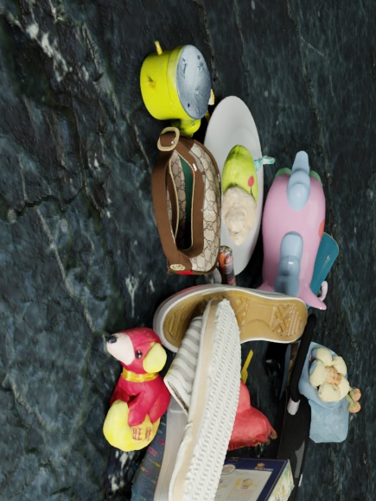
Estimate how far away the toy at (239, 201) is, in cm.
94.7
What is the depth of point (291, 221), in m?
1.098
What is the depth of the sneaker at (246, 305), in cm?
99.8
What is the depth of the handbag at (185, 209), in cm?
90.5
